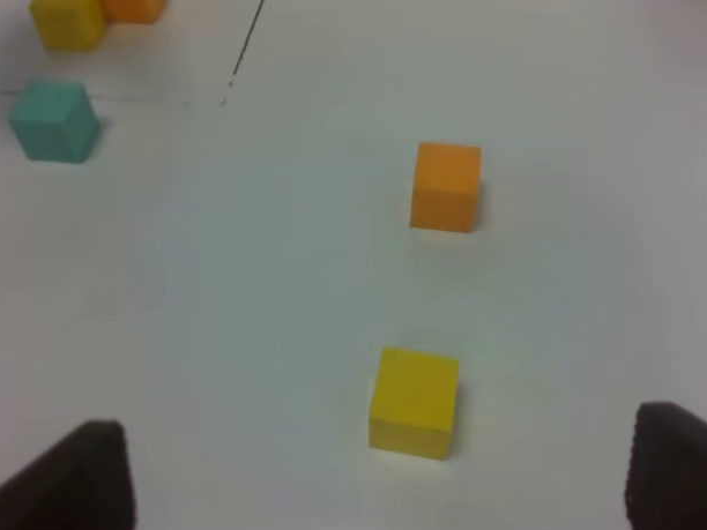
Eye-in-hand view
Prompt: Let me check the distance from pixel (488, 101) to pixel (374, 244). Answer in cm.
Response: 17.4cm.

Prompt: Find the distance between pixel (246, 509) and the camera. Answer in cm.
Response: 35.6cm.

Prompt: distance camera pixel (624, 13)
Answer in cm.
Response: 63.6cm.

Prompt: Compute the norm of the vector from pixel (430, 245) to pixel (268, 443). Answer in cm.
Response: 17.0cm.

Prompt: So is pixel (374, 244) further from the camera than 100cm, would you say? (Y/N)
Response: N.

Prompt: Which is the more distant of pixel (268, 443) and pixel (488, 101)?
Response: Pixel (488, 101).

